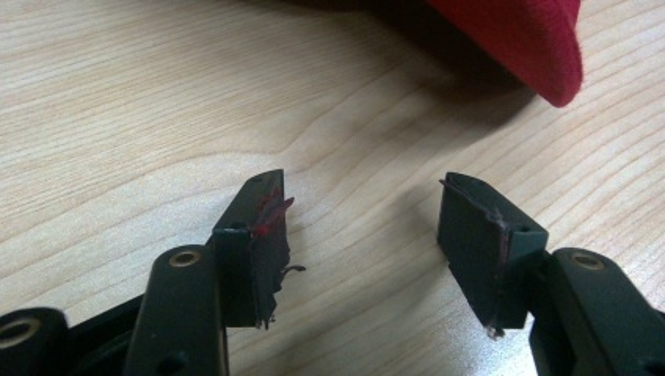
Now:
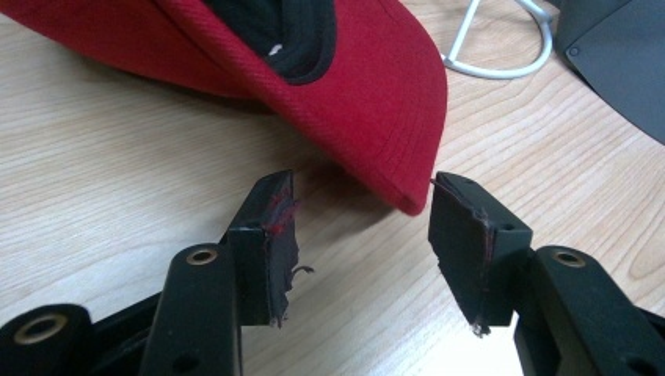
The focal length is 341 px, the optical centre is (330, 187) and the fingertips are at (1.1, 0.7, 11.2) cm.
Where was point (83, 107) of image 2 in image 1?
[139, 9]
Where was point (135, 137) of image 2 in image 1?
[193, 39]
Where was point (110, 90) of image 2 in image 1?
out of view
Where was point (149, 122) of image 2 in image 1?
[209, 23]
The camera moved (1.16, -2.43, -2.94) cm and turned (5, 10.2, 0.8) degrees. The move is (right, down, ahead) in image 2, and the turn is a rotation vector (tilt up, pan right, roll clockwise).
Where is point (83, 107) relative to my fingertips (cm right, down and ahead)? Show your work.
Same point in image 1: (139, 9)
Lens distortion: small
With the camera's turn undone = (139, 9) rotated by (-5, -10.2, -0.8) degrees = (58, 29)
Shift in y = 29 - 107 = -78 px
Pixels from centre = 29 - 187 = -158 px
Depth = (focal length × move down - pixels from centre × move ahead) / shift = (341 × (-2.43) - (-158) × (-2.94)) / (-78) = (-828.63 - 464.52) / (-78) = -1293.15 / (-78) = 16.6 cm
Right of the camera ≈ -12.2 cm
Down from the camera ≈ -3.9 cm
Offset = (right, down, depth) - fingertips = (-12.2, -3.9, 16.6) - (1.1, 0.7, 11.2) = (-13.3, -4.6, 5.4) cm
Would closing now pinch that exact spot? no
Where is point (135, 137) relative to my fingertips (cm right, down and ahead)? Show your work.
Same point in image 1: (193, 39)
Lens distortion: small
With the camera's turn undone = (193, 39) rotated by (-5, -10.2, -0.8) degrees = (121, 64)
Shift in y = 64 - 137 = -73 px
Pixels from centre = 64 - 187 = -123 px
Depth = (focal length × move down - pixels from centre × move ahead) / shift = (341 × (-2.43) - (-123) × (-2.94)) / (-73) = (-828.63 - 361.62) / (-73) = -1190.25 / (-73) = 16.3 cm
Right of the camera = (x - centre x) × depth / focal length = (135 - 330) × 16.3 / 341 = -9.3 cm
Down from the camera = (y - centre y) × depth / focal length = (137 - 187) × 16.3 / 341 = -2.4 cm
Offset = (right, down, depth) - fingertips = (-9.3, -2.4, 16.3) - (1.1, 0.7, 11.2) = (-10.4, -3.1, 5.1) cm
Would closing now pinch that exact spot? no
